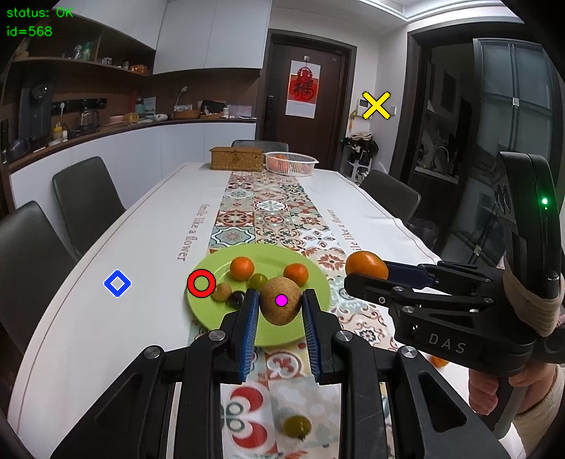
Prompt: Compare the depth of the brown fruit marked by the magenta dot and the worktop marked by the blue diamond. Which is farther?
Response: The worktop.

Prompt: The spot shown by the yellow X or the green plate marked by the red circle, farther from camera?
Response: The spot shown by the yellow X.

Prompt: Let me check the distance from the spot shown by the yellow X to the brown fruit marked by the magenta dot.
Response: Roughly 249.2 centimeters.

